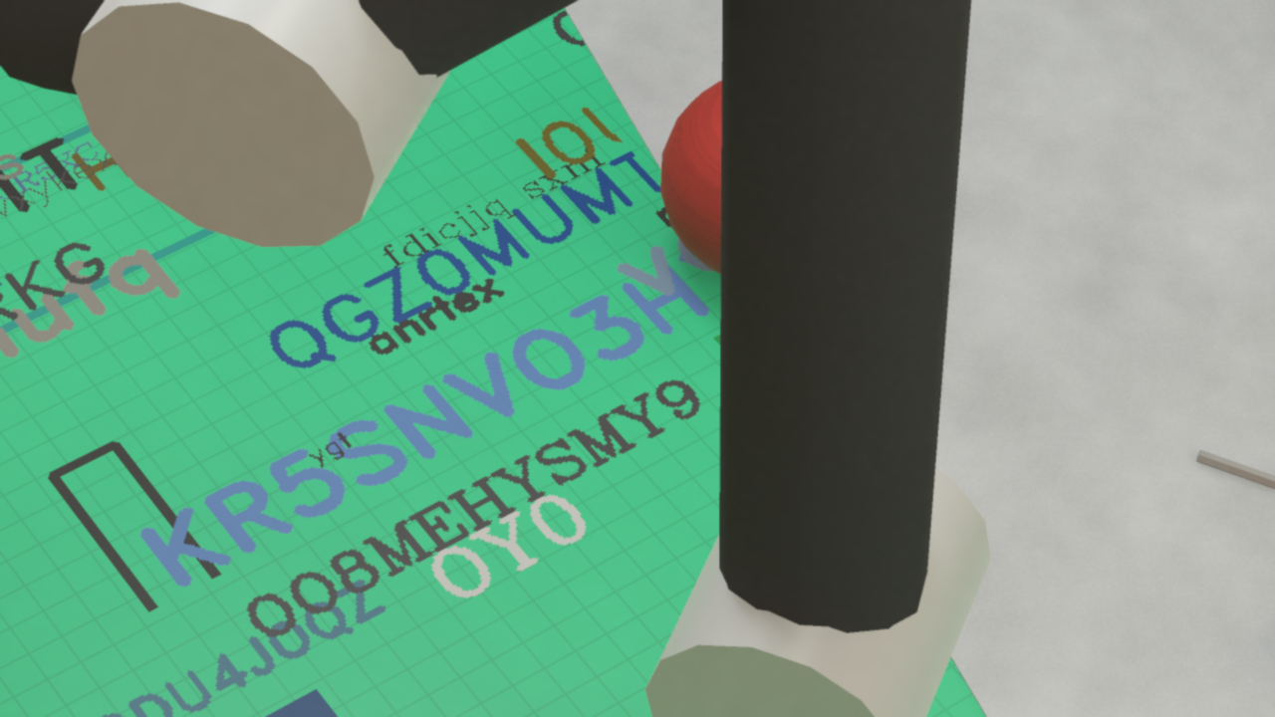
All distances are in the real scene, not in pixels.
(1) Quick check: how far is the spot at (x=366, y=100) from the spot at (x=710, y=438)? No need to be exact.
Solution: about 17 inches
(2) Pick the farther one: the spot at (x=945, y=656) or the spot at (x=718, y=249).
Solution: the spot at (x=718, y=249)
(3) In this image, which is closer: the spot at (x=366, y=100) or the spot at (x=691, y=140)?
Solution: the spot at (x=366, y=100)
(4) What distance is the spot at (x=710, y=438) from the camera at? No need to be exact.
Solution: about 45 inches
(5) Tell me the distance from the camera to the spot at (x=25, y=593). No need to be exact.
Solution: about 43 inches
